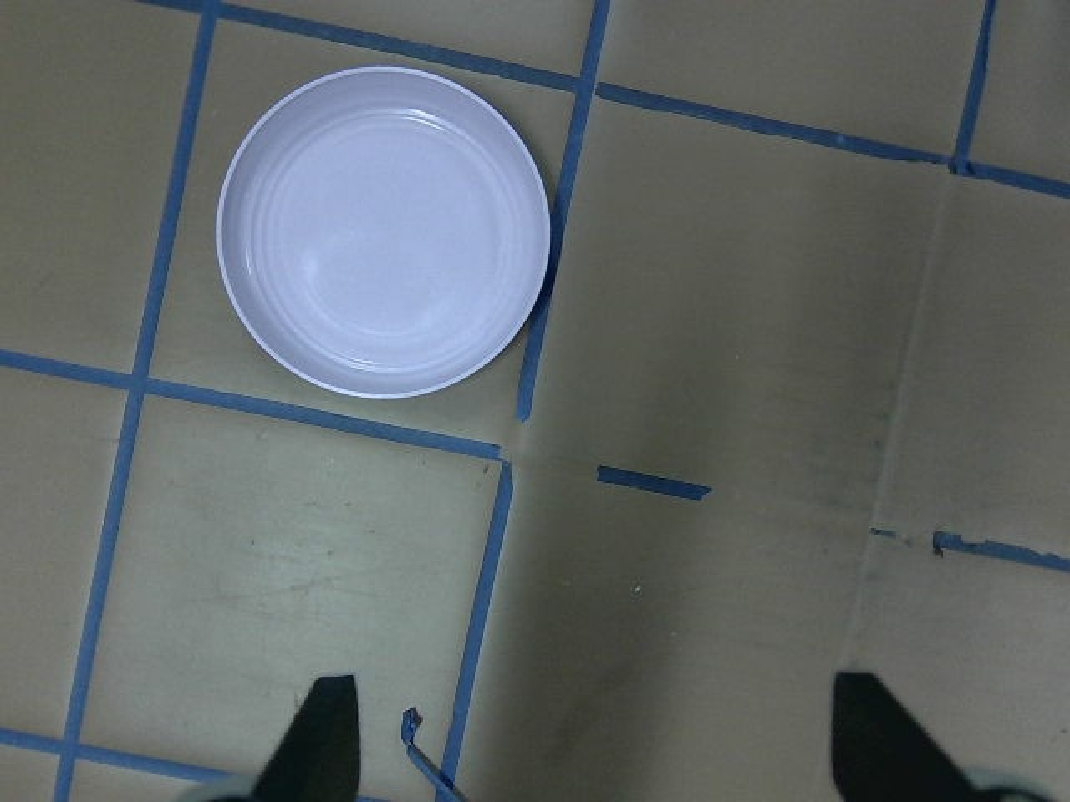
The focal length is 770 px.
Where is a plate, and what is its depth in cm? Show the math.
Position in the image: (385, 216)
Edge pixels: (216, 232), (549, 232)
Size in pixels = 549 - 216 = 333 px
Actual size: about 20.2 cm
Distance = focal length * actual size / size in pixels = 770 * 20.2 / 333 = 46.7 cm
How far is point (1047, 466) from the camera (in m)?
0.511
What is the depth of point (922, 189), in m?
0.502
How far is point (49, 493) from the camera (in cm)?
49.3
